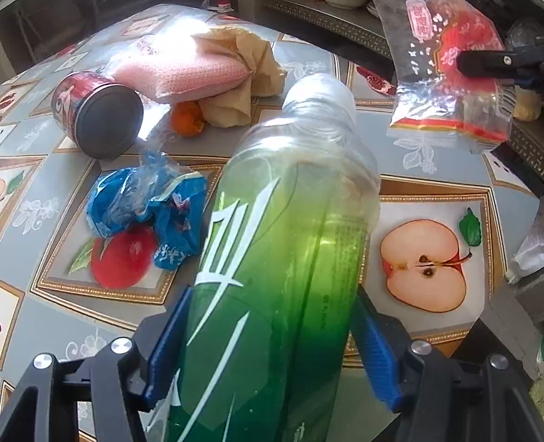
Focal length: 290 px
please estimate depth for the spot at x=339, y=313
Measure in millimetres. A rough figure will do. Write numbers in words.

eighty-nine millimetres

please estimate depth for the spot at x=481, y=188
Measure in millimetres. A rough figure will do. Write numbers in words.

one hundred eighty-seven millimetres

please estimate depth for the spot at x=362, y=163
Measure in millimetres. A rough figure will do. Write numbers in words.

one hundred four millimetres

please estimate depth for the spot at x=480, y=285
Measure in millimetres. A rough figure will do. Write numbers in words.

one hundred fifty-two millimetres

please estimate depth for the spot at x=180, y=182
Measure in millimetres. A rough figure will do. Write numbers in words.

one hundred fifty-three millimetres

please estimate depth for the spot at x=227, y=97
Measure in millimetres. A rough figure will do. Write numbers in words.

two hundred fifteen millimetres

